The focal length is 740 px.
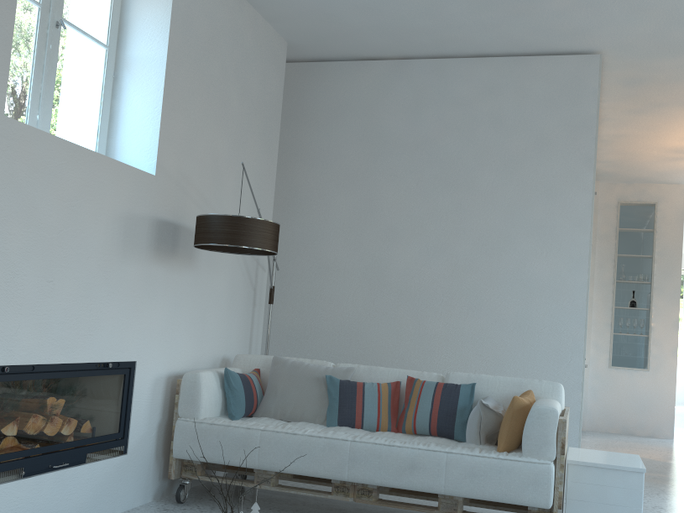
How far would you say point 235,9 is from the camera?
4.98m

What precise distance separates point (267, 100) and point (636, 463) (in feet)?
11.5

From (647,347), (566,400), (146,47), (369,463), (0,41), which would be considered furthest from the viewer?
(647,347)

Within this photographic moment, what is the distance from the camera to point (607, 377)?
9.39 metres

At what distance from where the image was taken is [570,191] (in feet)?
17.6

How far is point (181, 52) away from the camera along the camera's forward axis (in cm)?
438

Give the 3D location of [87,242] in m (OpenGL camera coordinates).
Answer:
(-1.22, 0.07, -3.65)

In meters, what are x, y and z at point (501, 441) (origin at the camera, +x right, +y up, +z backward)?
(0.84, -0.97, -3.87)

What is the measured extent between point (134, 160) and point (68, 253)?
88 centimetres

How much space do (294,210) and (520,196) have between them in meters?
1.79

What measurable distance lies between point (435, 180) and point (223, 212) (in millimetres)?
1693

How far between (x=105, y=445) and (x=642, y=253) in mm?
7612

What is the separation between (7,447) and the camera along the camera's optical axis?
3221 millimetres

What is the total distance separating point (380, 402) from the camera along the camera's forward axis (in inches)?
172

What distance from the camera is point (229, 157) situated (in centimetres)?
499

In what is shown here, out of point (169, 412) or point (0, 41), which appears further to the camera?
point (169, 412)

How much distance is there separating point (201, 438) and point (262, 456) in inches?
15.0

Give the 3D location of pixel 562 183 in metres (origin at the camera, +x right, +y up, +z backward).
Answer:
(1.61, 0.53, -5.38)

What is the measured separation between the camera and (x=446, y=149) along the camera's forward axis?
569cm

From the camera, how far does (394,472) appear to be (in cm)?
382

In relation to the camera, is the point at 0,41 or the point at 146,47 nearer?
the point at 0,41

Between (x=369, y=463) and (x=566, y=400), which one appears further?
(x=566, y=400)

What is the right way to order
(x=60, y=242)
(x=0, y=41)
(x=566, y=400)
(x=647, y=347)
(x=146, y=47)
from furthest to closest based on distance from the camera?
(x=647, y=347)
(x=566, y=400)
(x=146, y=47)
(x=60, y=242)
(x=0, y=41)
